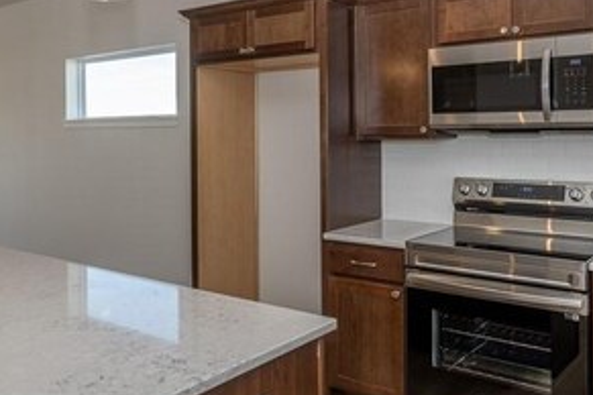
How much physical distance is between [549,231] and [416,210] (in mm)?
708

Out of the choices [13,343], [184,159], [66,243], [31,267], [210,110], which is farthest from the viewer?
[66,243]

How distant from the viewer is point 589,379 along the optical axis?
2.64 meters

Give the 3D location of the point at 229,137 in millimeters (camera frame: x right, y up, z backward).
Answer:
(-448, 403, -4030)

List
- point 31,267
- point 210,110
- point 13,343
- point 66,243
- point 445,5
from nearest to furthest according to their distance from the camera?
1. point 13,343
2. point 31,267
3. point 445,5
4. point 210,110
5. point 66,243

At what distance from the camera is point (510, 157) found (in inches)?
129

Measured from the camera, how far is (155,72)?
486 centimetres

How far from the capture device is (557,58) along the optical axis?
2.77 meters

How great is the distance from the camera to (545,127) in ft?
9.31

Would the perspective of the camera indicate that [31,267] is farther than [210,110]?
No

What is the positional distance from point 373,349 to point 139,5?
3.25 metres

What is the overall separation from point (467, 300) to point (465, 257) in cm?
18

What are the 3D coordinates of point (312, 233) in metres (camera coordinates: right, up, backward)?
(0.10, -0.22, -4.10)

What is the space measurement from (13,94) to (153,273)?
8.81ft

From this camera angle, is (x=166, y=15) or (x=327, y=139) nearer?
(x=327, y=139)

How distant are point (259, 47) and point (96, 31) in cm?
236

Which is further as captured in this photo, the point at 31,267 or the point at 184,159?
the point at 184,159

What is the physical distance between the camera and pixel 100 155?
5.23 meters

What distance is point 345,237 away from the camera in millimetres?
3228

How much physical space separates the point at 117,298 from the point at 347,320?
1.47 m

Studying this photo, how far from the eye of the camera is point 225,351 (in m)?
1.61

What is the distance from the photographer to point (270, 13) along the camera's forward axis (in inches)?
133

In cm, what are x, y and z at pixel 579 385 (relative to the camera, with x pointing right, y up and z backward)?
(112, -73, -265)
